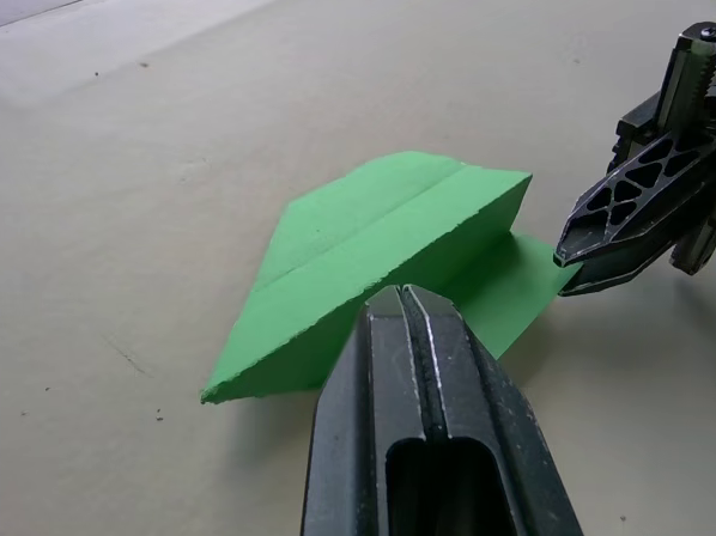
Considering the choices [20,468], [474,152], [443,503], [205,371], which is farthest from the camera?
[474,152]

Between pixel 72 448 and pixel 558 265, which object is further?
pixel 558 265

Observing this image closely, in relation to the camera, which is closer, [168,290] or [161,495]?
[161,495]

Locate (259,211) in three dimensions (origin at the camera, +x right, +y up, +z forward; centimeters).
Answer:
(-4.1, 2.3, 19.6)

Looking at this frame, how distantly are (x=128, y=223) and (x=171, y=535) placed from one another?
110 mm

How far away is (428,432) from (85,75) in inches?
8.99

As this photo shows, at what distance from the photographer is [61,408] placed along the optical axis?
139mm

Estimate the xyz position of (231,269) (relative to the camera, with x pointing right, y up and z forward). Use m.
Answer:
(-0.048, -0.001, 0.179)

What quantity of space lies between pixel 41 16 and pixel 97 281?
0.519ft

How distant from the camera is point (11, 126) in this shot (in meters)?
0.19

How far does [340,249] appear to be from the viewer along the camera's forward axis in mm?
170

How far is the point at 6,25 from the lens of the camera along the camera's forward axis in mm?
221

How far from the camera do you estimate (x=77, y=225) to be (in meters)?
0.17

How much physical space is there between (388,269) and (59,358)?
0.11 meters

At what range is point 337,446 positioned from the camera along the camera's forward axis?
60 millimetres

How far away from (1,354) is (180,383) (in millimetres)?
53

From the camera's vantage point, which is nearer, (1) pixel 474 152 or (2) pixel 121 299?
(2) pixel 121 299

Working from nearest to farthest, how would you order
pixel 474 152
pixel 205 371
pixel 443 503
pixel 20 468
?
pixel 443 503 → pixel 20 468 → pixel 205 371 → pixel 474 152

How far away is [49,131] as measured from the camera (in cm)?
19.1

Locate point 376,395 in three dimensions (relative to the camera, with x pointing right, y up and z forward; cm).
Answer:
(0.2, -1.7, 6.3)

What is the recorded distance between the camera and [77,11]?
24.0 cm

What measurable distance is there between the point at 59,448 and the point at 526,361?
0.16m

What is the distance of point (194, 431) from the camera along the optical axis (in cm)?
14.5
